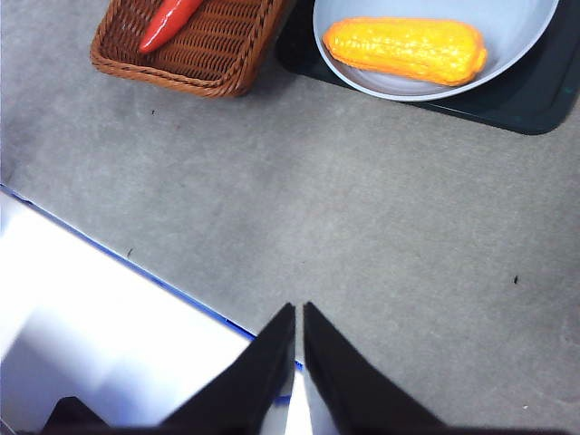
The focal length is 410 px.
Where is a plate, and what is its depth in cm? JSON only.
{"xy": [526, 27], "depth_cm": 32.3}
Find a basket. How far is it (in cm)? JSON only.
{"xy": [213, 54], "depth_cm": 42.0}
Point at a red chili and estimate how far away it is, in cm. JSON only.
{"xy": [168, 23], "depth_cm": 43.2}
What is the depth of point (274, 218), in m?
0.369
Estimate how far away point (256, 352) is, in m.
0.089
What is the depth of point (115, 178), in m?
0.444
